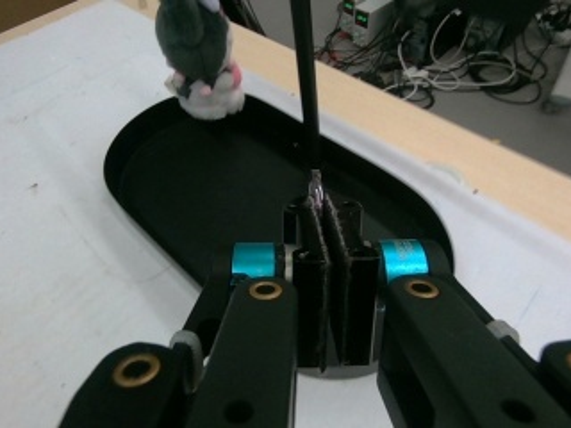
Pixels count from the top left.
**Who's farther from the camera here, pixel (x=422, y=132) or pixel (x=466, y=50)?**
Pixel (x=466, y=50)

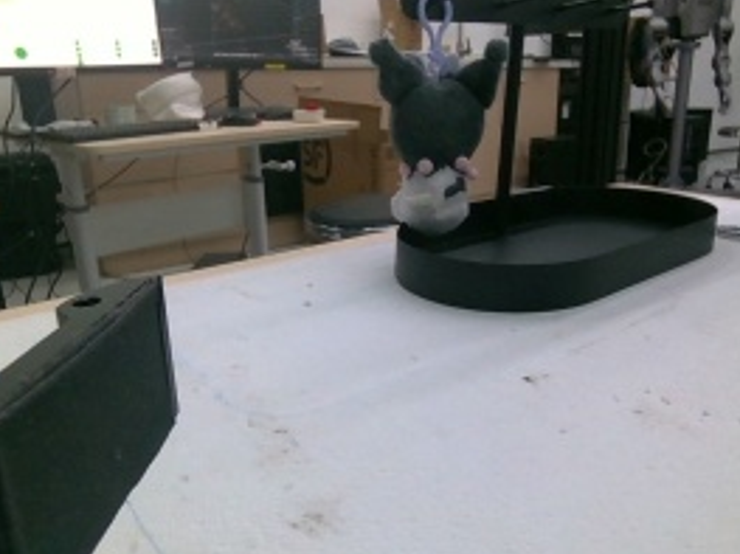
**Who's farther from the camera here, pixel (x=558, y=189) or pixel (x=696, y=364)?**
Pixel (x=558, y=189)

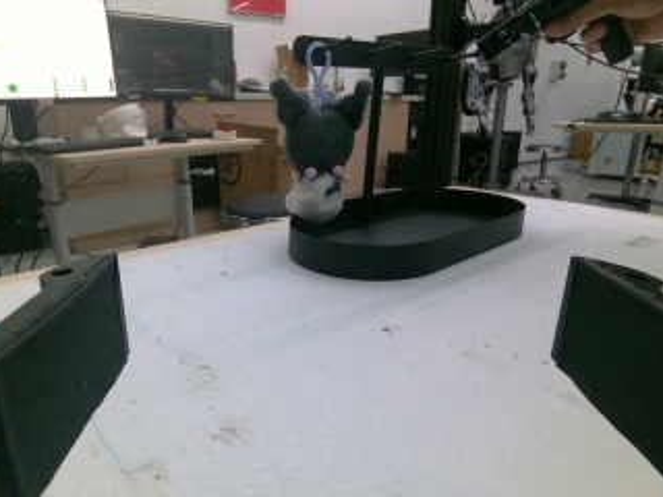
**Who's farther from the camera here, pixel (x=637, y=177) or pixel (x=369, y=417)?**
Pixel (x=637, y=177)

